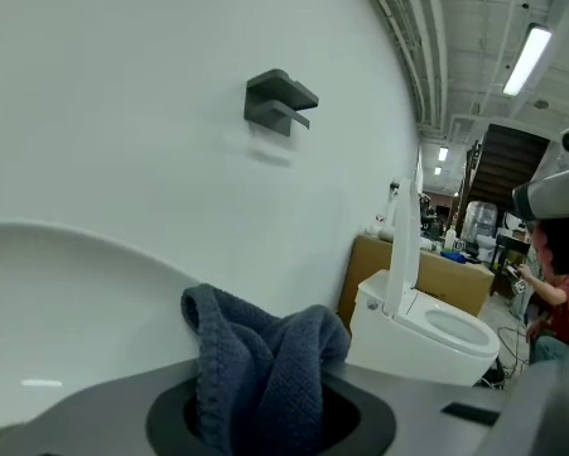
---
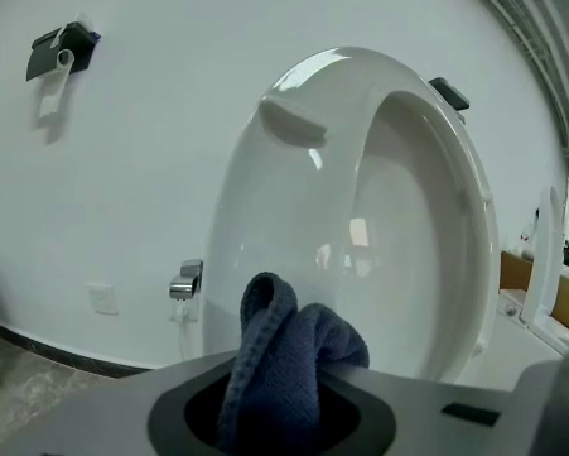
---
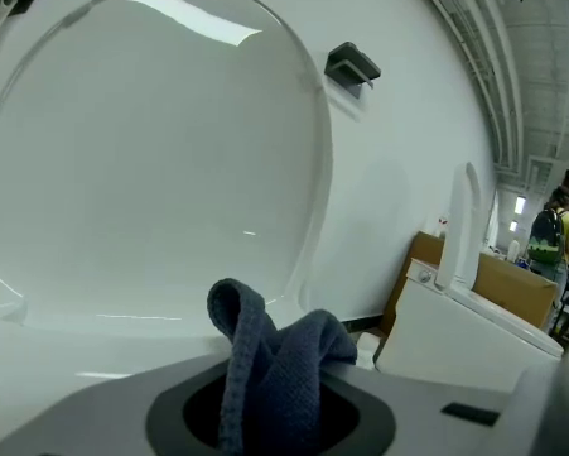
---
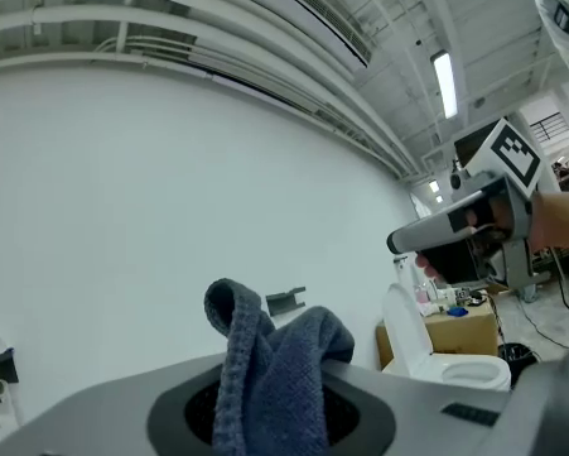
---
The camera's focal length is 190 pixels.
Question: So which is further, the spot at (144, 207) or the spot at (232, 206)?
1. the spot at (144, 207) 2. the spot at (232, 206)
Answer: 2. the spot at (232, 206)

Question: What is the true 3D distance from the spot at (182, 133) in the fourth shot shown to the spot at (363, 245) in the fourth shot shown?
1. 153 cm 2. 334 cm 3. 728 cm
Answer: 1. 153 cm

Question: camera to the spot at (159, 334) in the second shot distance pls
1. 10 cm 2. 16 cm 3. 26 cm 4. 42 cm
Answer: 4. 42 cm

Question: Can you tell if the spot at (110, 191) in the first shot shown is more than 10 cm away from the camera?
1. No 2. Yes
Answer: 2. Yes

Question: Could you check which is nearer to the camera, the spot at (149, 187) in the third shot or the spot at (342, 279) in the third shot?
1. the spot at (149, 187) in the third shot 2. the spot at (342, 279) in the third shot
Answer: 1. the spot at (149, 187) in the third shot

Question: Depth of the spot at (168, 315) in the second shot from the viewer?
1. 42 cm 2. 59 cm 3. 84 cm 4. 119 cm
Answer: 1. 42 cm

